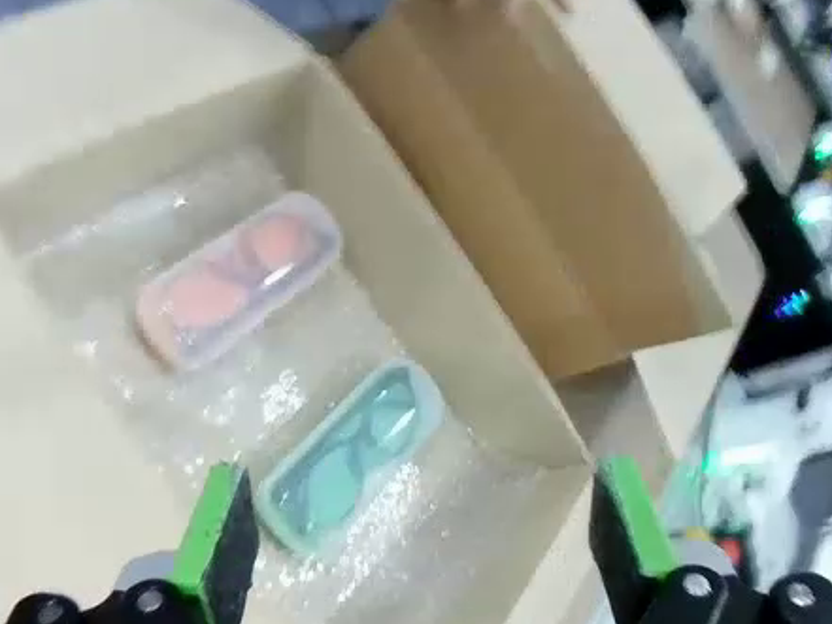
narrower than 10 cm, the pink-framed case at (236,279)? Yes or no? Yes.
How much is the distance from the mint-teal case at (344,457) to the pink-framed case at (236,279) (cm)? 13.6
